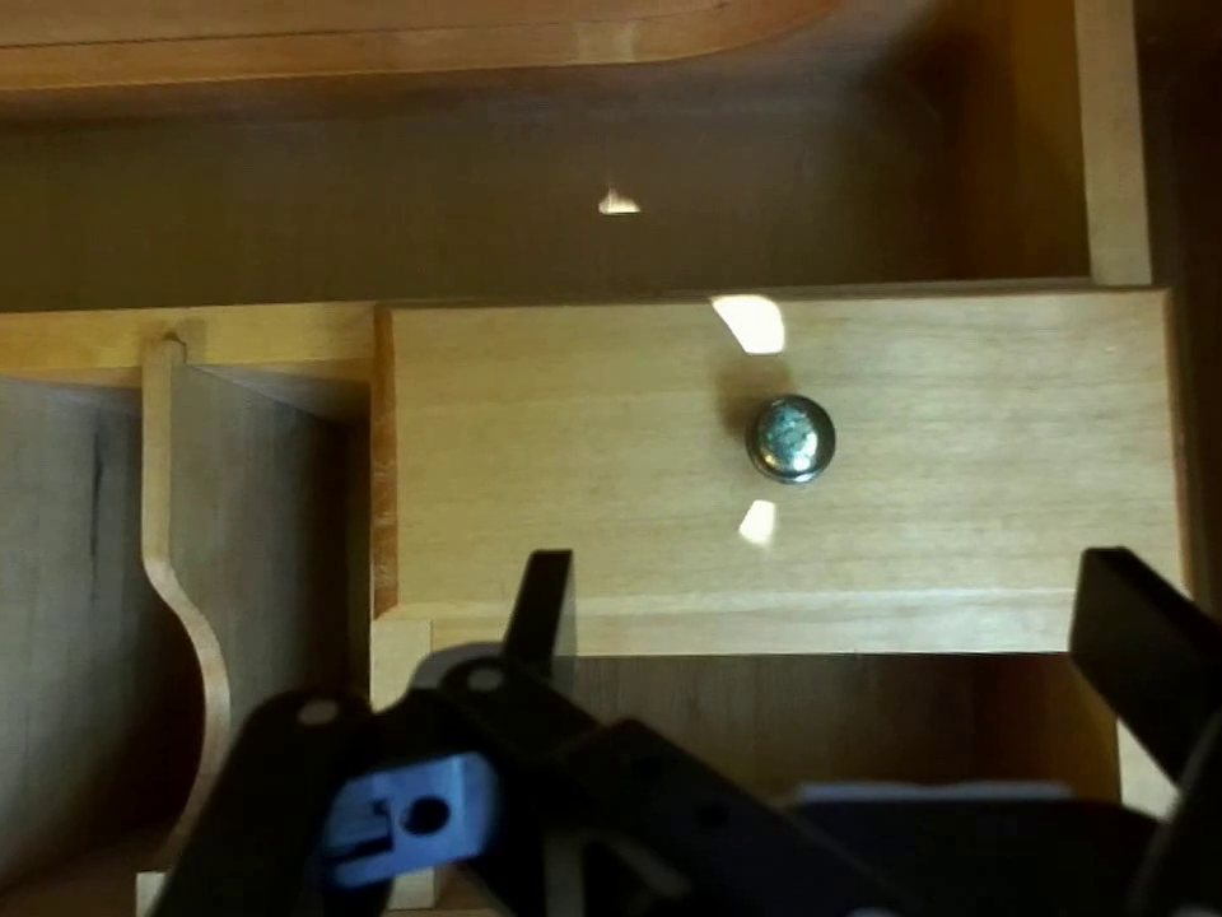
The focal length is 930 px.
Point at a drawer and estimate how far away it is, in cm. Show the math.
Pixel: (586, 473)
Edge pixels: (373, 540), (1182, 548)
Span in pixels = √((1182 - 373)² + (548 - 540)²) = 809 px
Real span ≈ 22.0 cm
Depth = focal length × real span / span in pixels = 930 × 22.0 / 809 = 25.3 cm
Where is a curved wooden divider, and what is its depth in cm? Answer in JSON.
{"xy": [158, 510], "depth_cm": 26.9}
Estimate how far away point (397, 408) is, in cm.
25.7
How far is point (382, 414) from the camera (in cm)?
25.9
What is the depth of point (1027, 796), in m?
0.10
